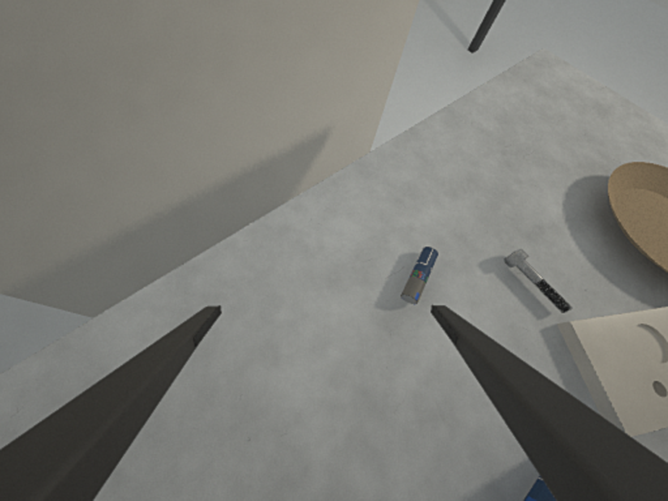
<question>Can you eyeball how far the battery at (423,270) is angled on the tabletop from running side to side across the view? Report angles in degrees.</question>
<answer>60</answer>
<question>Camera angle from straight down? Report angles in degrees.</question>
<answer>26</answer>
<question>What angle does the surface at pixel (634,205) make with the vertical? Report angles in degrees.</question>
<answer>90</answer>
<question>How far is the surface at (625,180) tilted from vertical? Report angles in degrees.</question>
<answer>58</answer>
